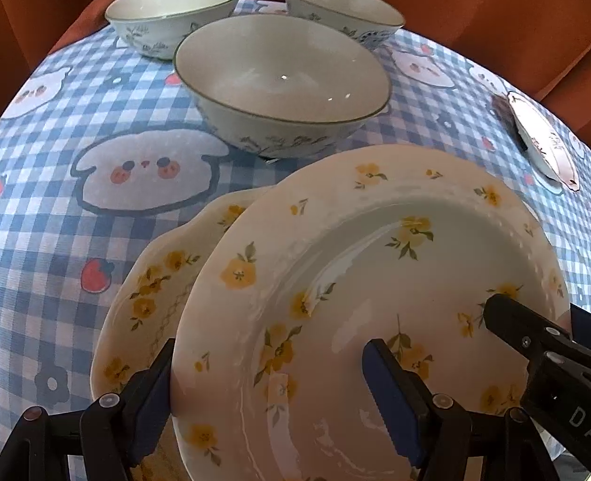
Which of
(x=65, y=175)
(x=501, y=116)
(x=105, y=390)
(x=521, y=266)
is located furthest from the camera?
(x=501, y=116)

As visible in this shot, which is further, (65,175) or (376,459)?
(65,175)

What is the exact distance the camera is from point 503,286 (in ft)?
0.393

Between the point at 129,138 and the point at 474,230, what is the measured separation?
228 mm

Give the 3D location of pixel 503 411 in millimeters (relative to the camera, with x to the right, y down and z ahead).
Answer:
(113, 85, 103)

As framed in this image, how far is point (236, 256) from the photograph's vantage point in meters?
0.099

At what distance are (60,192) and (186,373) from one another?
170mm

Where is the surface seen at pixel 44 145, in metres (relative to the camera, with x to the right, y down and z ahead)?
(-0.208, -0.088, 0.167)

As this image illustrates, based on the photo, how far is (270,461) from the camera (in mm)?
83

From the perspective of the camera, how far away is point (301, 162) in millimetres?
198

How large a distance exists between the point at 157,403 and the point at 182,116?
19.8cm

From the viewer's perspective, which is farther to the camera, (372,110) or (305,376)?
(372,110)

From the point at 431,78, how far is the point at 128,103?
1.118ft

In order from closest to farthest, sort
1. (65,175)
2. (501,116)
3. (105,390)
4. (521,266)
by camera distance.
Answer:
(105,390) → (521,266) → (65,175) → (501,116)

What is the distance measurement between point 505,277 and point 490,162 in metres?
0.203

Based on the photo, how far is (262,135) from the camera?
0.427 feet

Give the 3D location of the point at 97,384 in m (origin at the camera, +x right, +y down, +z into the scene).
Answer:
(-0.082, 0.059, 0.089)

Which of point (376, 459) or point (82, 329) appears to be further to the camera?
point (82, 329)

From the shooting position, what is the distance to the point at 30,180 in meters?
0.153

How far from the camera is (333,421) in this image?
103mm

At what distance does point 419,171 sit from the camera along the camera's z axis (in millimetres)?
115

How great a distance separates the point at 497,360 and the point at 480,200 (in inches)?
3.20

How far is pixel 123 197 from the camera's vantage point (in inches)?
6.46
